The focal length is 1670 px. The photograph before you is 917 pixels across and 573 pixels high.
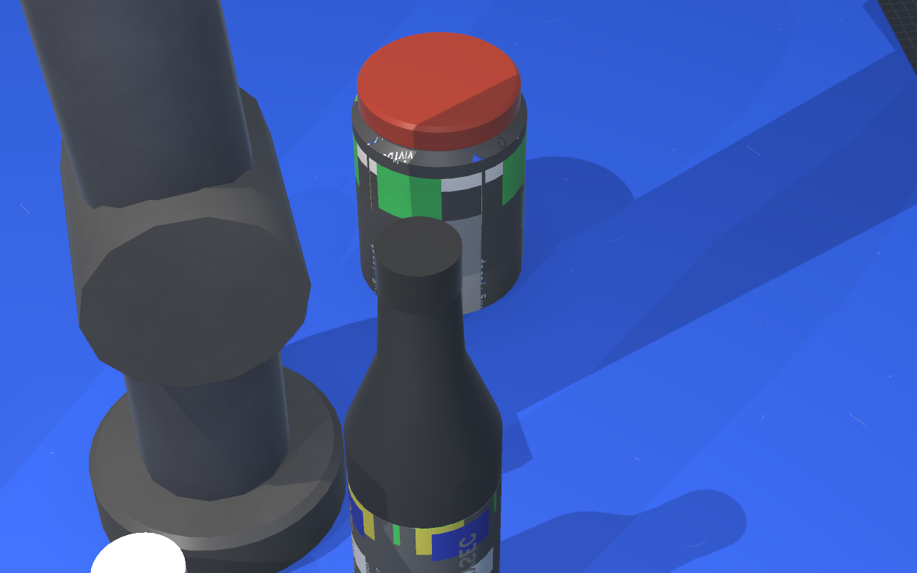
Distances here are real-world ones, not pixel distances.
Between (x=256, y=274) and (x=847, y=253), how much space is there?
1.289 feet

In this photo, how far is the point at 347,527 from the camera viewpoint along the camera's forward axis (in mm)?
767

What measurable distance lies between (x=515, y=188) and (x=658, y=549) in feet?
0.629

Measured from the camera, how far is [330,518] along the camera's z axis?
2.484 ft

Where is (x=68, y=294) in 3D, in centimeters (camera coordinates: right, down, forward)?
(-20.5, 0.4, 87.8)

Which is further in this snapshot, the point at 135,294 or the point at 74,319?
the point at 74,319

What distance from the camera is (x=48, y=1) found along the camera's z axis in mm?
554

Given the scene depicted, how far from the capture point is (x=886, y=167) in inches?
37.40

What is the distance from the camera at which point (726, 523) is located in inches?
30.23

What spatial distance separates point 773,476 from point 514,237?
177 mm

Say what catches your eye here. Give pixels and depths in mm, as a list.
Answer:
- jar [444,152]: 787 mm

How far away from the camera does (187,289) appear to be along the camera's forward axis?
2.051 ft

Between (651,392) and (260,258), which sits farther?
(651,392)

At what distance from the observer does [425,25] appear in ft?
3.448

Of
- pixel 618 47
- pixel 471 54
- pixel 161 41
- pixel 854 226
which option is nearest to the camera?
pixel 161 41

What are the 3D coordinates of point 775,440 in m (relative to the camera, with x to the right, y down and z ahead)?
(0.153, 0.074, 0.804)

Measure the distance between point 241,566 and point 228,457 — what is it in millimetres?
51

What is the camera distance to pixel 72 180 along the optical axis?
2.140ft
